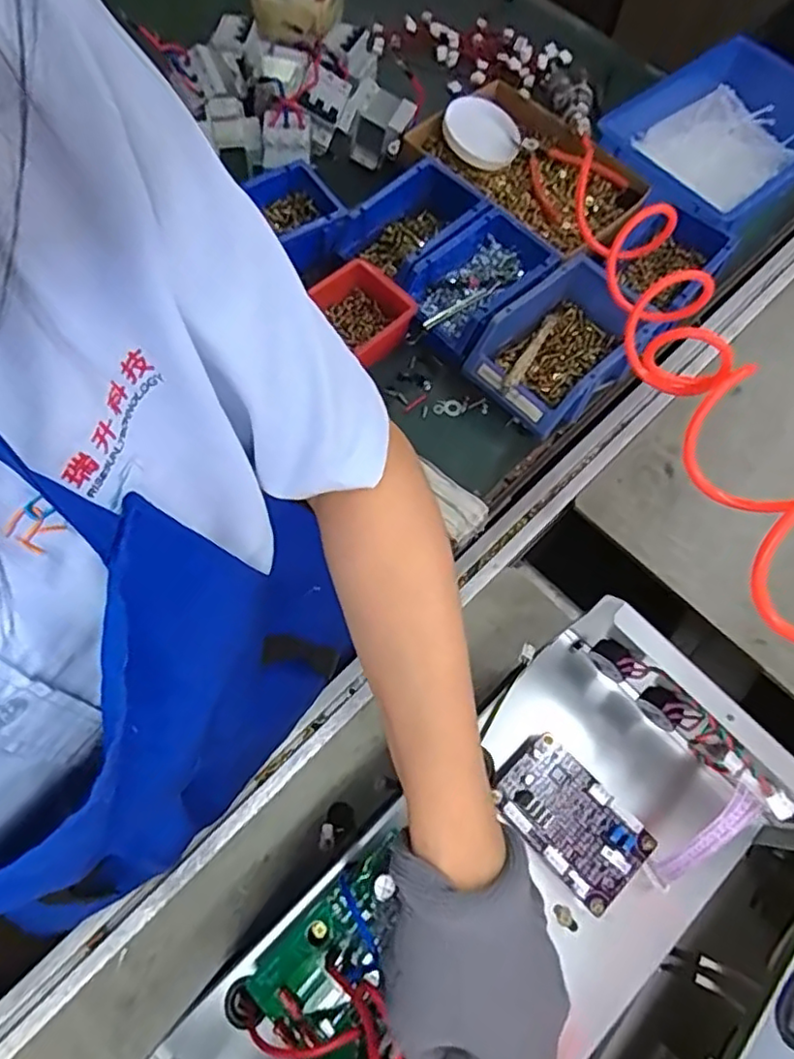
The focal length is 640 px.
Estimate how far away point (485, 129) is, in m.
0.788
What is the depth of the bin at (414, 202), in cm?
76.3
